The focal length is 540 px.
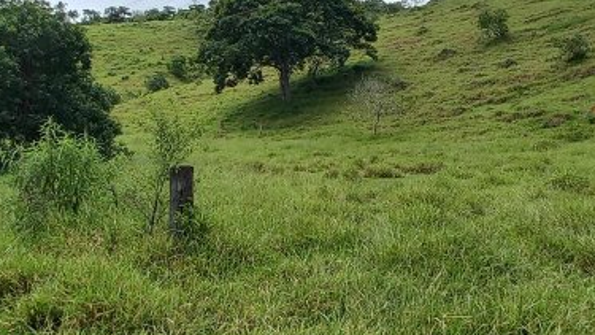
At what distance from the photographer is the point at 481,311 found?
4.33 m

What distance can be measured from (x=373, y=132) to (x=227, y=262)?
20505 millimetres

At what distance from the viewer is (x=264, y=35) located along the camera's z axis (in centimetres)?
3174

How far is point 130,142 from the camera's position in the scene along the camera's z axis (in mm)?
29816

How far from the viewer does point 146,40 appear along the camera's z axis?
6555 centimetres

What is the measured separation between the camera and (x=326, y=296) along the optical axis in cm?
512

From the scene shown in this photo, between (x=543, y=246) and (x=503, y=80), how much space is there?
24.9m

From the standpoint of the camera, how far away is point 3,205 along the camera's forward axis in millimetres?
7936

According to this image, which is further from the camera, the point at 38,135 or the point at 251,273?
the point at 38,135

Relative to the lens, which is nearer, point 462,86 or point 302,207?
point 302,207

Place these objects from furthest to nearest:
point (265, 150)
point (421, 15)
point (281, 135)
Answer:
point (421, 15), point (281, 135), point (265, 150)

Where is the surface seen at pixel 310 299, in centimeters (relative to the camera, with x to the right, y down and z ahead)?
(13, 120, 508)

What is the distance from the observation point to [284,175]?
51.6 ft

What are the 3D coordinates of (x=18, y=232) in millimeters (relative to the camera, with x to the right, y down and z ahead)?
(-3655, 830, 7303)

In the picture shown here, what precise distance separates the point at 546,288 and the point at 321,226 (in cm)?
321

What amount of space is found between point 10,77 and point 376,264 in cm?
1743

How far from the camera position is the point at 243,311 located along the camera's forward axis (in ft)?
16.2

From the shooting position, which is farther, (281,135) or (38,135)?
(281,135)

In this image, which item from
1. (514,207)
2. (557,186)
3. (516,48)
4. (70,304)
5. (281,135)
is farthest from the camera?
(516,48)

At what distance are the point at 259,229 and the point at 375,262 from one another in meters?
1.90

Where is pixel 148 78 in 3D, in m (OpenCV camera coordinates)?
(-13.49, -8.20, 48.96)

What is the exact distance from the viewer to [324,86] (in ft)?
117

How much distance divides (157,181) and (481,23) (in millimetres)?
34602
